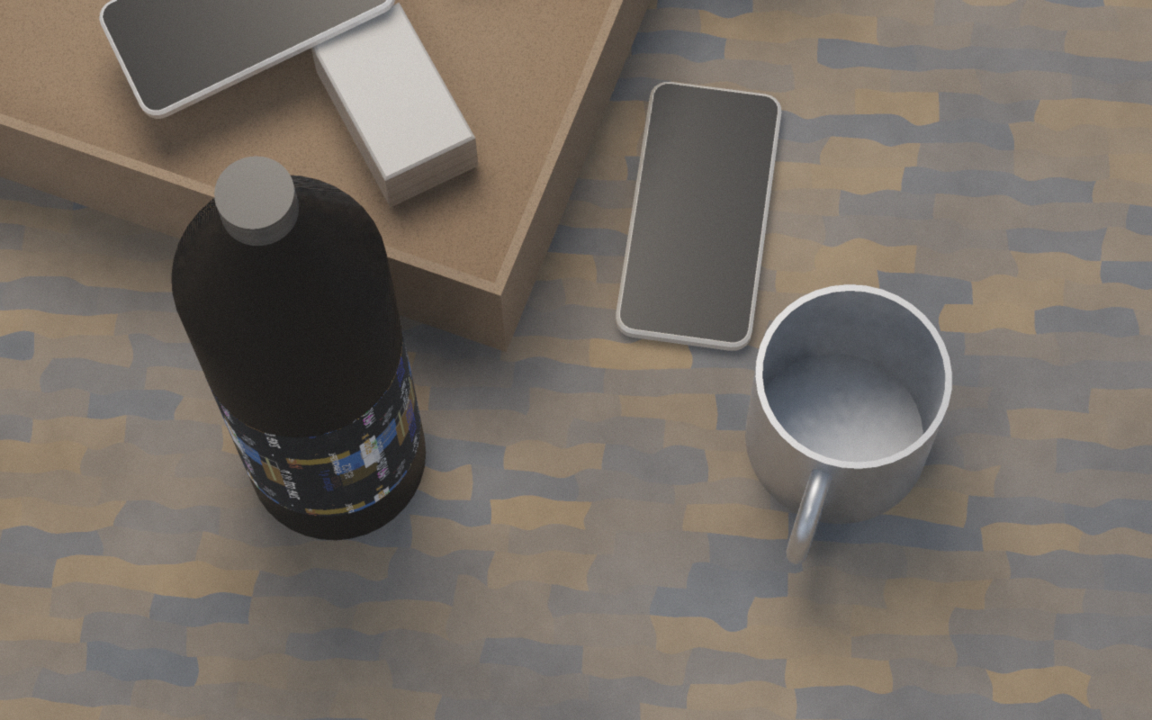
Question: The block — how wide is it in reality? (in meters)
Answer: 0.05 m.

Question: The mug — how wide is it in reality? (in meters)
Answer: 0.11 m.

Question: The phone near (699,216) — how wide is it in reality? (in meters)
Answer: 0.07 m.

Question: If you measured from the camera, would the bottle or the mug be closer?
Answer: The bottle.

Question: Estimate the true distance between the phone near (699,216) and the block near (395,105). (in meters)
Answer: 0.16 m.

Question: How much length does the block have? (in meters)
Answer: 0.09 m.

